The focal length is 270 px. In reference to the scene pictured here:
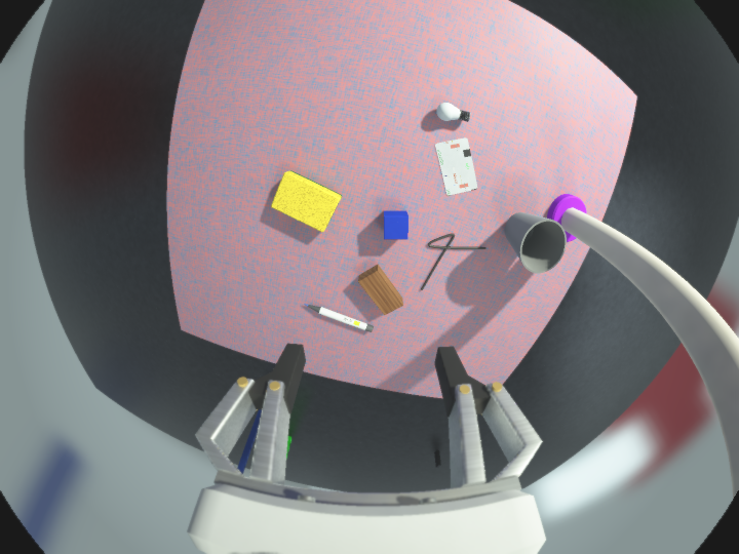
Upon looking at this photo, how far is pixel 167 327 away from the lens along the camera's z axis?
1.769 metres

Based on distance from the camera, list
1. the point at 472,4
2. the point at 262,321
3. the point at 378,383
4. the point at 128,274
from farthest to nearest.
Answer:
1. the point at 128,274
2. the point at 378,383
3. the point at 262,321
4. the point at 472,4

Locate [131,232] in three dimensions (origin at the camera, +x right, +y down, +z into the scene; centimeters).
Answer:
(-173.9, -32.7, 137.2)

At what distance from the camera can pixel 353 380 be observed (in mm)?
609

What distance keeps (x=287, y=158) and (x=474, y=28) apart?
1.239 ft

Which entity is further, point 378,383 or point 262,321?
point 378,383

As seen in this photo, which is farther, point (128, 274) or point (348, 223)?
point (128, 274)

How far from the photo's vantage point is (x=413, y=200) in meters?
0.408

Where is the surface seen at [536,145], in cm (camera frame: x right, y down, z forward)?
(28.0, -22.1, 34.5)

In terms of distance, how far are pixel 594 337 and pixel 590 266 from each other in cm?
76.6

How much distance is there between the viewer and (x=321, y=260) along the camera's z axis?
0.464 metres

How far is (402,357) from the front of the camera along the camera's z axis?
0.566 metres

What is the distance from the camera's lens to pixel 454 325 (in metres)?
0.520

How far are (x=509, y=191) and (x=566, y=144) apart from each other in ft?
0.497

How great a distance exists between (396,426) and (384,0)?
2.640m

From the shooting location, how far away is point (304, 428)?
2.277 meters

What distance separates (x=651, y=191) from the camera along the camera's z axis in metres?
1.037
